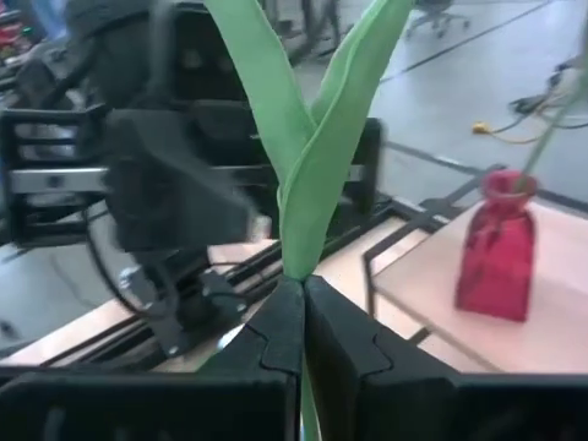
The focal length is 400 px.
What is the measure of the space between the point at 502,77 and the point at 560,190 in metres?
1.571

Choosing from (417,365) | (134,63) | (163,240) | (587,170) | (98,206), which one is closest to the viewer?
(417,365)

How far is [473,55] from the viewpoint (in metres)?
3.759

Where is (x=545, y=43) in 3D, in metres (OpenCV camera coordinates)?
(2.176, -1.538, 3.610)

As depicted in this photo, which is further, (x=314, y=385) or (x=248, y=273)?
(x=248, y=273)

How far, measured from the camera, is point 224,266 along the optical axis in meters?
0.657

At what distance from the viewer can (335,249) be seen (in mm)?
660

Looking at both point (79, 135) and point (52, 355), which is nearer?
point (79, 135)

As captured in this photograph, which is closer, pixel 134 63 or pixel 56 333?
pixel 134 63

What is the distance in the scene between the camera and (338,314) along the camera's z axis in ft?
0.269

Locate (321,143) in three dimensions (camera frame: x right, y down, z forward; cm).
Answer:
(0.8, -2.2, 11.5)

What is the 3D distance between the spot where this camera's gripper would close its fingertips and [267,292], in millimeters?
503

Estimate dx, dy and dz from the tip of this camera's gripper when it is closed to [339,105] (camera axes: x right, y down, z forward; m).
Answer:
(0.010, -0.052, 0.006)

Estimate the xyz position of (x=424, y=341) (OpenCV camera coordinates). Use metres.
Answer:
(0.157, 0.147, 0.495)

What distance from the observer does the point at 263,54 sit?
0.116 m

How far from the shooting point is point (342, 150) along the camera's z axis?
11.7 centimetres

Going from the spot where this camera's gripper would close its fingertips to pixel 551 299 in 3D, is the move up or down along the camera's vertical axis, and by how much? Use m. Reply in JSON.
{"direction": "down", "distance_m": 0.044}

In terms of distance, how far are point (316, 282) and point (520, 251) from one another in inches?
10.07

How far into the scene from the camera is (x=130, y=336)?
0.547 m

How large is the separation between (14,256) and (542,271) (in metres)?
2.767

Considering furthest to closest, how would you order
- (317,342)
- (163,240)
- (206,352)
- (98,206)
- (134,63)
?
(206,352) → (134,63) → (98,206) → (163,240) → (317,342)

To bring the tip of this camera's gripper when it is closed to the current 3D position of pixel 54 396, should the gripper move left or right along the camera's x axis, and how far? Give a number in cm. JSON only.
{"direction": "left", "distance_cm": 2.4}

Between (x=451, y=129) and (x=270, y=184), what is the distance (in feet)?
9.427

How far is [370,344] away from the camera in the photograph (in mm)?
69

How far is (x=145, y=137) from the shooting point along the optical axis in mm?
152

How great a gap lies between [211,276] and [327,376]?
21.46 inches

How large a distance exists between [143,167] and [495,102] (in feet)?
10.819
